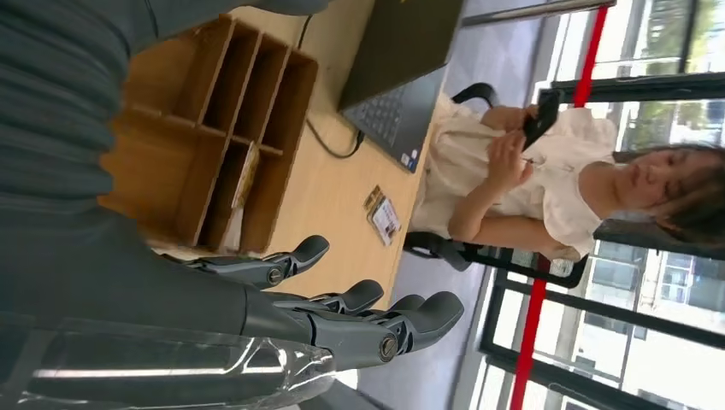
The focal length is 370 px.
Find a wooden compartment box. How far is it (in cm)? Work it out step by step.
Location: (195, 183)
Edge pixels: (173, 244), (236, 22)
Size in pixels = sqrt((236 - 173)**2 + (244 - 22)**2) = 231 px
Physical size ~ 20.0 cm
Depth = focal length * physical size / size in pixels = 370 * 20.0 / 231 = 32.0 cm
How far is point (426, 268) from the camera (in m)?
2.448
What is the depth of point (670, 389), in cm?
263.0
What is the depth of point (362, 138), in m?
0.593
